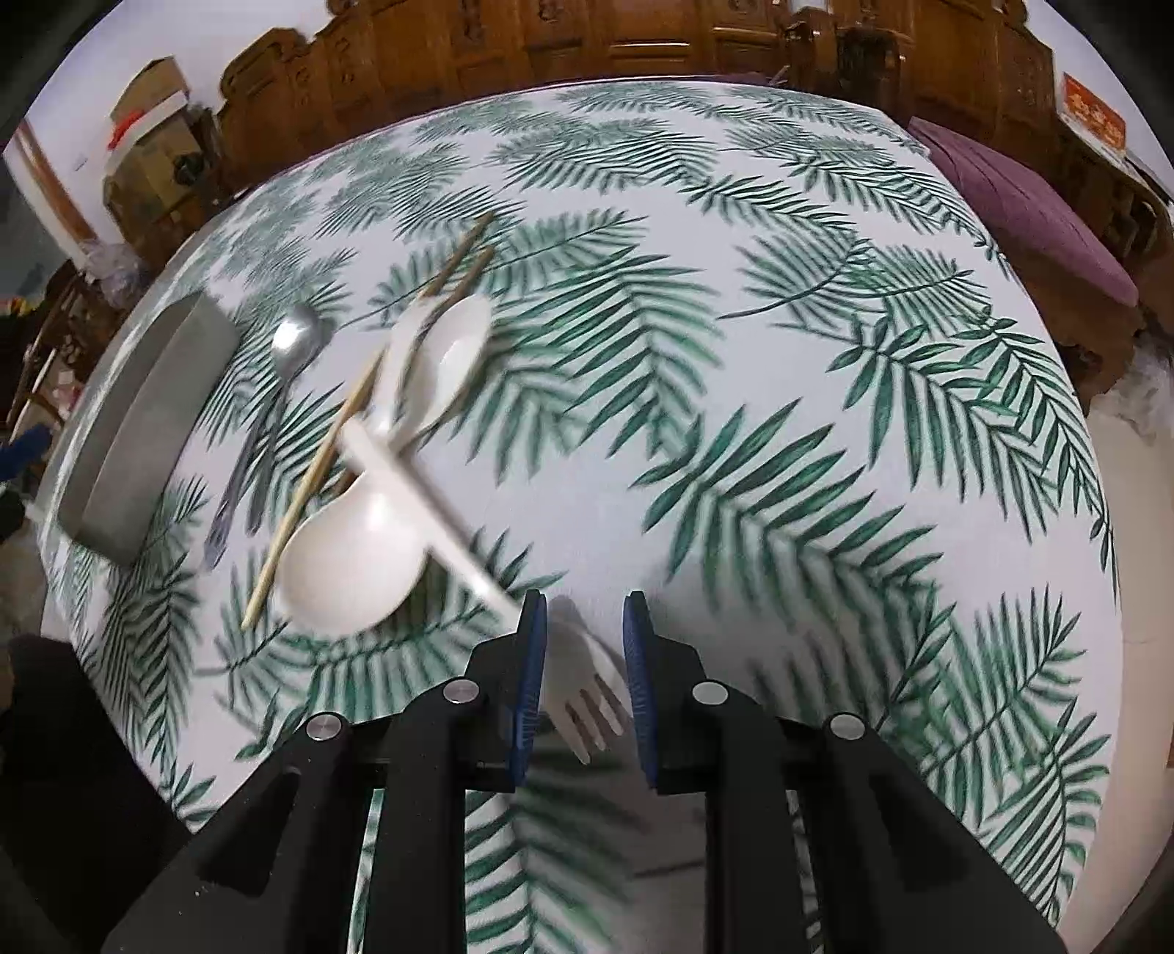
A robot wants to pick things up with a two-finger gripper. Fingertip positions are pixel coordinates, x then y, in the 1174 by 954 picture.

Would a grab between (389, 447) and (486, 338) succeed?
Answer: No

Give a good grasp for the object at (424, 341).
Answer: [[370, 397], [522, 379]]

